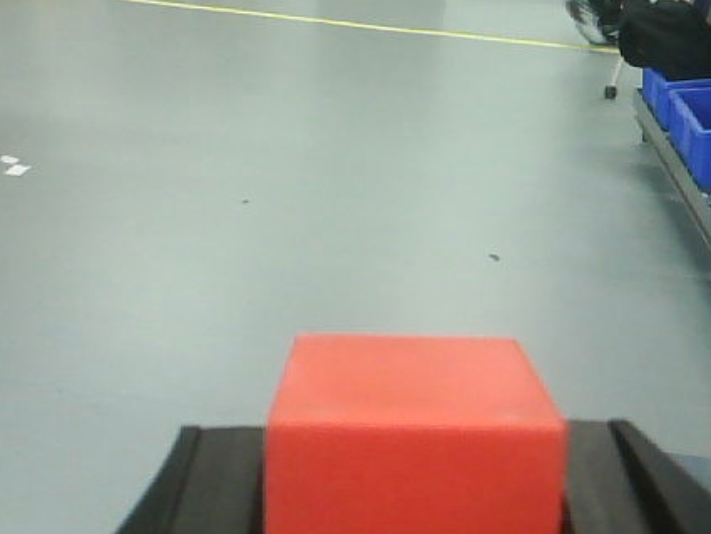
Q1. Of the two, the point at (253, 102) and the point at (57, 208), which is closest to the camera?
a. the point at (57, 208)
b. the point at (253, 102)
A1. a

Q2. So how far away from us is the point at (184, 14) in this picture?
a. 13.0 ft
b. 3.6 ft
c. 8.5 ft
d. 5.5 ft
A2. a

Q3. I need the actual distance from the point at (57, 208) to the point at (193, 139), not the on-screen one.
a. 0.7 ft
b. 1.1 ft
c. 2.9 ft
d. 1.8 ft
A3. d

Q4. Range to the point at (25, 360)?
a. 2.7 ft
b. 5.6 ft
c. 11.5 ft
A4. b

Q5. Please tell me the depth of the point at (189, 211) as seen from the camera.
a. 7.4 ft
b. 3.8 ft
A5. a

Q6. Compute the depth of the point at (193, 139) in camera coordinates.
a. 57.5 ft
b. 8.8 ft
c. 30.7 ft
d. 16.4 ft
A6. b

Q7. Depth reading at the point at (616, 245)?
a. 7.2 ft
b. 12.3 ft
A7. a

